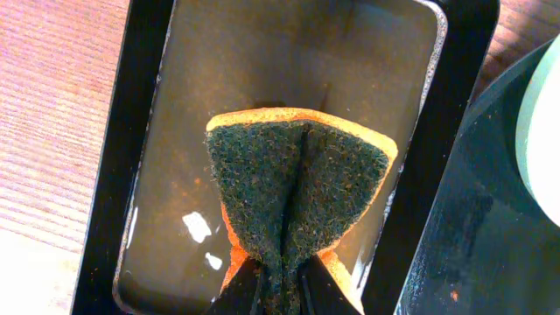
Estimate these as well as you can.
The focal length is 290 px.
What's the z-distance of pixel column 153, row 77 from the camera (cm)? 17.7
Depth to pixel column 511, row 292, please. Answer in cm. 22.3
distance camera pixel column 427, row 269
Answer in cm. 21.5
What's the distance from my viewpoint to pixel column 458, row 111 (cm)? 16.9
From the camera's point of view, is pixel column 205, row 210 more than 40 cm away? Nope
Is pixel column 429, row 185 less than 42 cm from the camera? Yep
